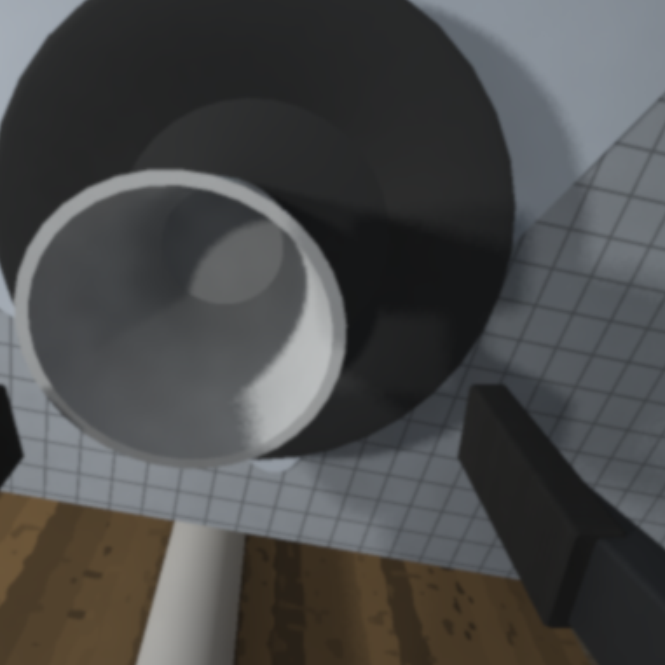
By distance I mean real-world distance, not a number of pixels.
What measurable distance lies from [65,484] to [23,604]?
1.352 feet

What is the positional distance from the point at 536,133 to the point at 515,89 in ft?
0.06

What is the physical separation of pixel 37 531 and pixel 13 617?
0.343 ft

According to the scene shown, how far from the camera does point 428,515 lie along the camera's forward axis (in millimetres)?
249

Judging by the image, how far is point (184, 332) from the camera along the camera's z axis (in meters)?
0.15

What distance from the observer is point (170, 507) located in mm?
232

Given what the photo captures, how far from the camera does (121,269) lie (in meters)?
0.13

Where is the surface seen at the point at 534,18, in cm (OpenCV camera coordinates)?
(6.7, -10.6, 14.8)

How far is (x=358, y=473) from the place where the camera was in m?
0.23

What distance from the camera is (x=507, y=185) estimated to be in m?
0.15

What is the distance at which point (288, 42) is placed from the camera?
0.13 meters

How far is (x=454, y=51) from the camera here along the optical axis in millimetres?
133

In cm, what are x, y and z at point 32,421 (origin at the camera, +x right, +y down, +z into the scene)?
(-14.3, 4.2, 20.1)

